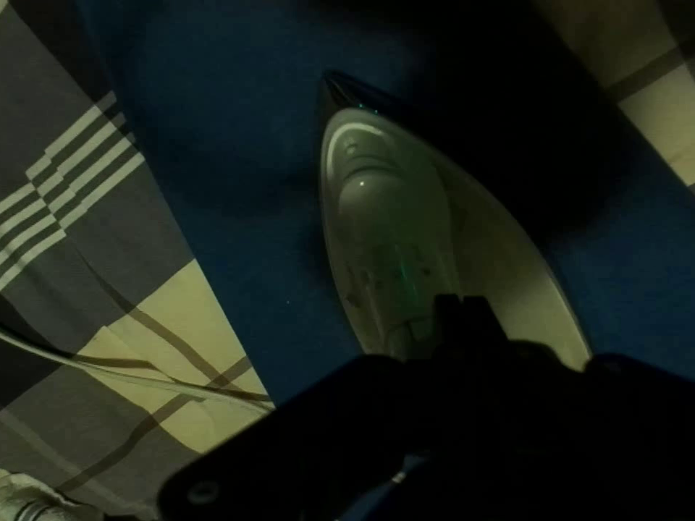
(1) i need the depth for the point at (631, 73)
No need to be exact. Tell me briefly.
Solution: The scene depth at the point at (631, 73) is 10 in.
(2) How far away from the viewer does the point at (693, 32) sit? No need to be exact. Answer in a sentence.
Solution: The range from the camera to the point at (693, 32) is 10 in.
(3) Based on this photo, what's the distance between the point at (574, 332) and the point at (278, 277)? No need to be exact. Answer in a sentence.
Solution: Measured in 3D, the distance from the point at (574, 332) to the point at (278, 277) is 7 in.
